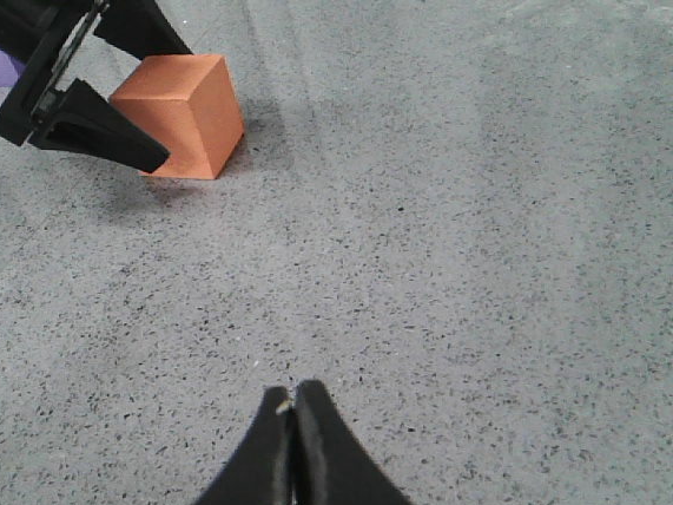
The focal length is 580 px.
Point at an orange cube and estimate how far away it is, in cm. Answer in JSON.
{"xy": [179, 97], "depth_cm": 35.8}
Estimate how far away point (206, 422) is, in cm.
26.3
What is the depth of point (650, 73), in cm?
40.5
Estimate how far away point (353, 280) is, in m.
0.311
